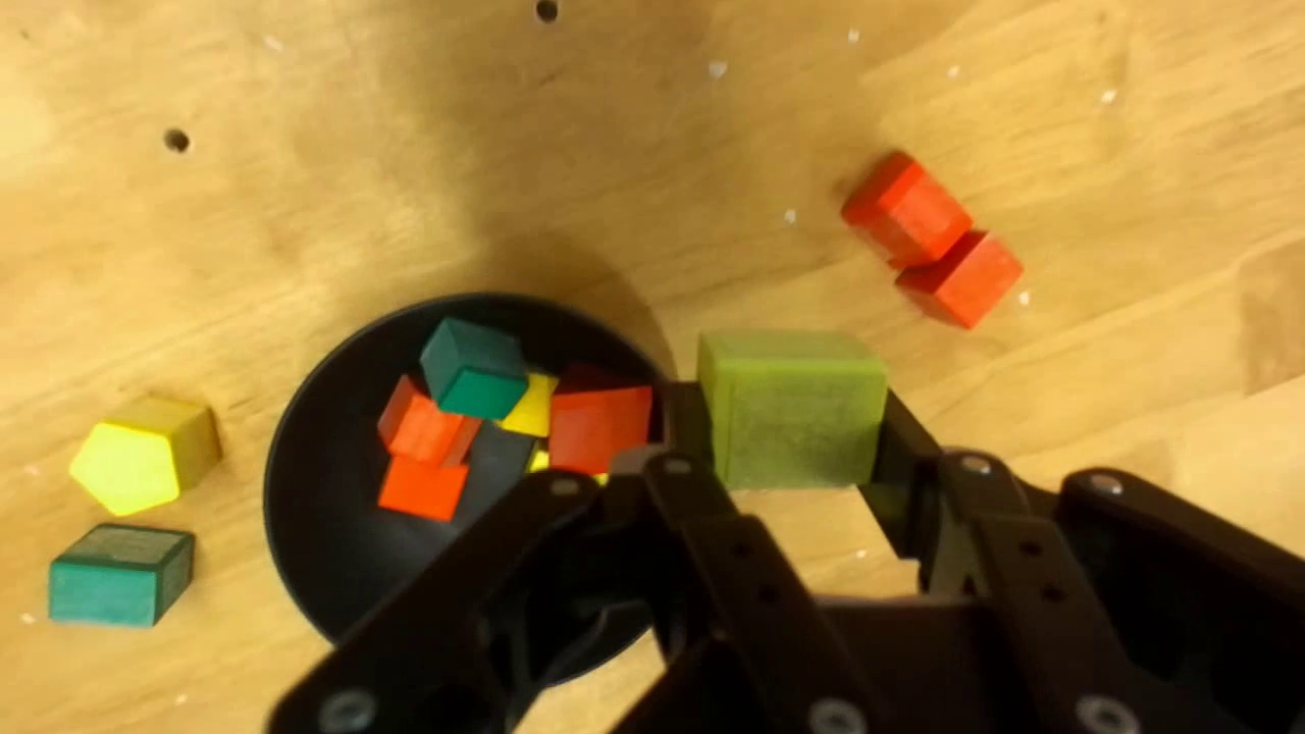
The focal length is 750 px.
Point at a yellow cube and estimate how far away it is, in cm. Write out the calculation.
Position in the image: (527, 405)
Opposite edges: (521, 434), (535, 372)
Size in the image = √((535 - 521)² + (434 - 372)²) = 64 px
True size ≈ 2.8 cm
Distance from the camera = focal length × true size / size in the image = 750 × 2.8 / 64 = 32.8 cm
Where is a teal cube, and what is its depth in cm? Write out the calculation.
Position in the image: (474, 370)
Opposite edges: (420, 357), (528, 384)
Size in the image = √((528 - 420)² + (384 - 357)²) = 111 px
True size ≈ 4.5 cm
Distance from the camera = focal length × true size / size in the image = 750 × 4.5 / 111 = 30.4 cm
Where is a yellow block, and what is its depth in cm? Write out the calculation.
Position in the image: (149, 454)
Opposite edges: (117, 410), (180, 494)
Size in the image = √((180 - 117)² + (494 - 410)²) = 105 px
True size ≈ 4.1 cm
Distance from the camera = focal length × true size / size in the image = 750 × 4.1 / 105 = 29.3 cm
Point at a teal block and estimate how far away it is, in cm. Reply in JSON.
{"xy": [123, 577], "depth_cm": 30.8}
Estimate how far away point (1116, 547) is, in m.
0.114
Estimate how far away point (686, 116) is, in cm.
33.0
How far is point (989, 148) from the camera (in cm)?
35.3
